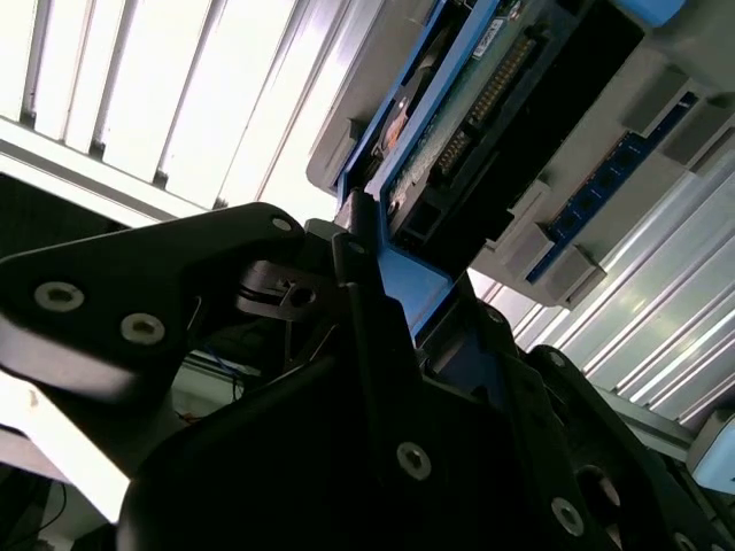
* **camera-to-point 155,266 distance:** 0.080 m.
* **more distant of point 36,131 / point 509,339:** Point 36,131.
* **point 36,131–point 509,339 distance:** 0.299 m.
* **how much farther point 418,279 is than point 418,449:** 0.055 m.
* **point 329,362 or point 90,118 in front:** Point 329,362.
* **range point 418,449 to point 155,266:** 0.054 m.
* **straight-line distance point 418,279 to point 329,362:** 0.045 m.
